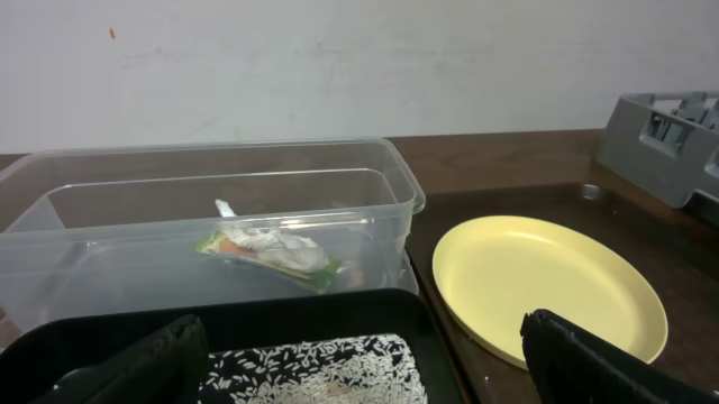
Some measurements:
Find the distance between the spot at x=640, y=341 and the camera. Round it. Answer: Looks like 27 cm.
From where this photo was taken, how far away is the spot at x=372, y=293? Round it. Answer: Roughly 27 cm.
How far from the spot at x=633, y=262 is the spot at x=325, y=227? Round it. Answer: It comes to 32 cm.
